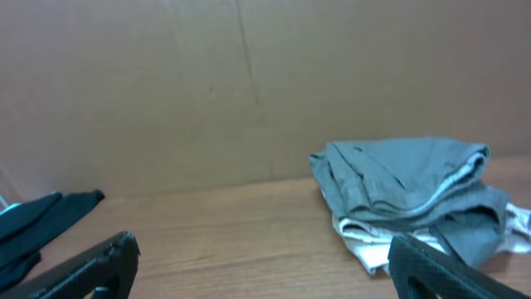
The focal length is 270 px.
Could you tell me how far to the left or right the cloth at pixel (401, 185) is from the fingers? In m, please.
0.224 m to the right
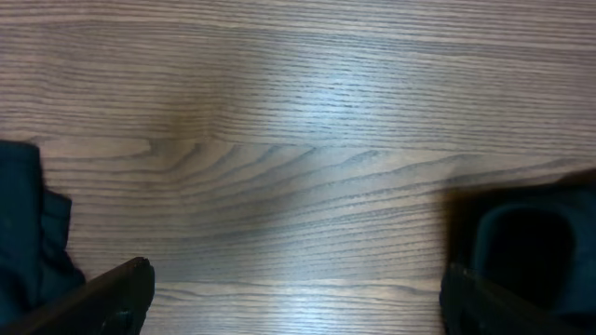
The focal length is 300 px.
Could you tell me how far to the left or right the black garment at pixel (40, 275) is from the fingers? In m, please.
0.202 m to the left
